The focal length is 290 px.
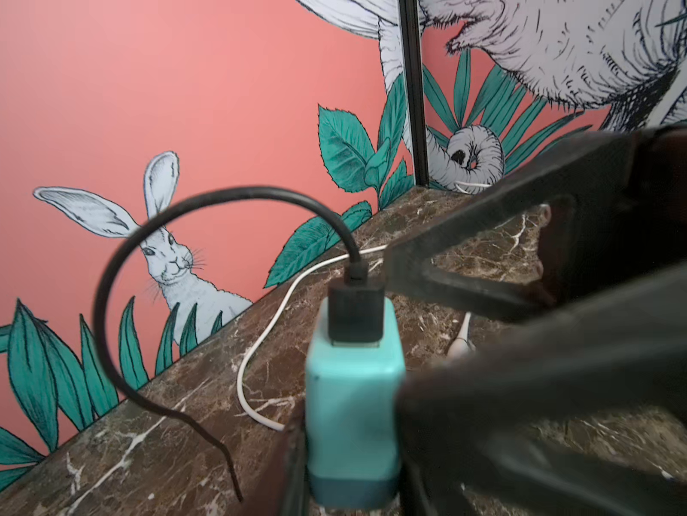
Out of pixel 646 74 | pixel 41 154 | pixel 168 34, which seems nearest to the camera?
pixel 41 154

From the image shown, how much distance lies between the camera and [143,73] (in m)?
0.415

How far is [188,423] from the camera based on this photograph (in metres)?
0.393

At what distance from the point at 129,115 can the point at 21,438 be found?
44.4 cm

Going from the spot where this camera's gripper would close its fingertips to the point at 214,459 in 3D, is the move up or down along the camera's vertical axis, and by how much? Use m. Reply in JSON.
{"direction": "down", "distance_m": 0.174}

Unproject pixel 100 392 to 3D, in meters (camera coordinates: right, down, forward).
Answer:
(-0.374, 0.195, 0.471)

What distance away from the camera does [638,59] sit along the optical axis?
1.461ft

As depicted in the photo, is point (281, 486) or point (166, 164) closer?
point (281, 486)

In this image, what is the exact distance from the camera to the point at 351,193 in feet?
2.344

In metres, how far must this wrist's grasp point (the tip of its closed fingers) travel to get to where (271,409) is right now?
0.334

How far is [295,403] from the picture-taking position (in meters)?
0.384

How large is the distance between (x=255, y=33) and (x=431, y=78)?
44.9cm

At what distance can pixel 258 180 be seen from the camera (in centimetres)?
55.7

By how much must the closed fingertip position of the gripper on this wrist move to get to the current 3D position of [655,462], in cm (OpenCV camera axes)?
(27.4, 12.2, 15.2)

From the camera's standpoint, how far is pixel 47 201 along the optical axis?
38.9 cm

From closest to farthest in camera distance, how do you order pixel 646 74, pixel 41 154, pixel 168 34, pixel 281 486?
pixel 281 486 → pixel 41 154 → pixel 168 34 → pixel 646 74

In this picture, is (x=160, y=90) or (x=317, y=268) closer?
(x=160, y=90)

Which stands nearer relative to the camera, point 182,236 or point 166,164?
point 166,164

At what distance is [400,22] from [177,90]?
1.800ft

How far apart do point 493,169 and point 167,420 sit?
2.632 feet

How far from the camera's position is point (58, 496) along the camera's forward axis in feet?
1.204

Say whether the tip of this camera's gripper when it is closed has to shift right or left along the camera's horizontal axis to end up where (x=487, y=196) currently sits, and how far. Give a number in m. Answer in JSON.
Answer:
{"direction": "right", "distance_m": 0.041}

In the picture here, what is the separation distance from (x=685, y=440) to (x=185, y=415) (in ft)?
1.770

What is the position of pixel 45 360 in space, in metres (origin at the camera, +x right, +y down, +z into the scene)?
(-0.412, 0.132, 0.424)

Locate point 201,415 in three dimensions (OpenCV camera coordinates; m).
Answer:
(-0.191, 0.198, 0.406)

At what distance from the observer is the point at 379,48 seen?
663 millimetres

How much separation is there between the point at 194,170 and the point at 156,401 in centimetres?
33.5
